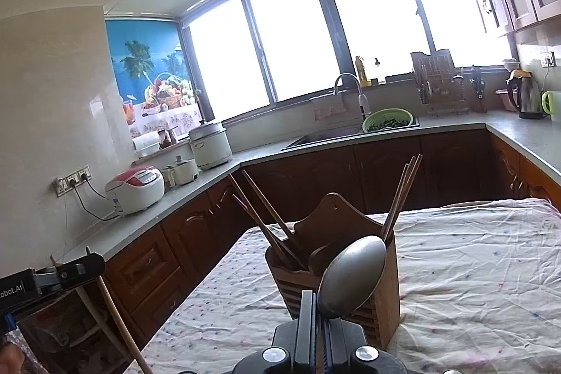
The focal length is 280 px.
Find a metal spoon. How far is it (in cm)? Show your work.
Pixel: (350, 280)
Edges: (319, 310), (385, 244)
Size in the image = √((385 − 319)² + (310 − 244)²) = 93 px
Physical size ≈ 3.7 cm
Depth = focal length × physical size / size in the image = 280 × 3.7 / 93 = 11.1 cm
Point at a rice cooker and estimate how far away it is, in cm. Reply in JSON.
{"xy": [138, 186], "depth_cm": 116.6}
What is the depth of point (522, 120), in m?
1.049
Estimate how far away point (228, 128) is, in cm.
227.6
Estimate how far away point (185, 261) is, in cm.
124.4
